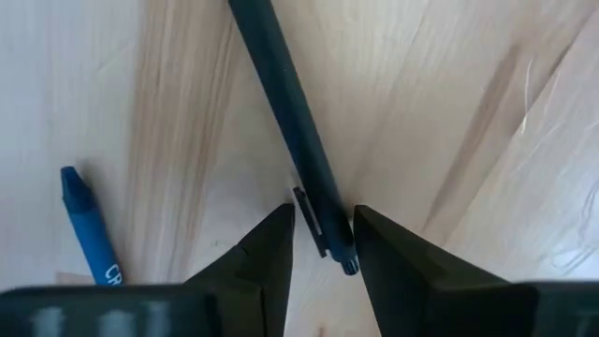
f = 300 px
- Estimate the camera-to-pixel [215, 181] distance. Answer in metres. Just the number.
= 0.097
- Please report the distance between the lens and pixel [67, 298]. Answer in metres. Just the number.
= 0.034
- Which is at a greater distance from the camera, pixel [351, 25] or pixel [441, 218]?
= pixel [441, 218]
